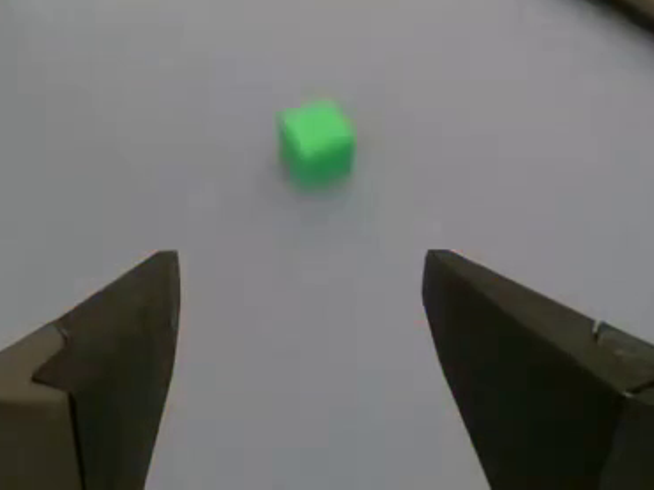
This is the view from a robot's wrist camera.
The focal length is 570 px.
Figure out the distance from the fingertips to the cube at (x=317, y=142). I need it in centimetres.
18.6
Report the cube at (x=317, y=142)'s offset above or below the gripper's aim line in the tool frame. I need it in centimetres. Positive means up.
-3.2
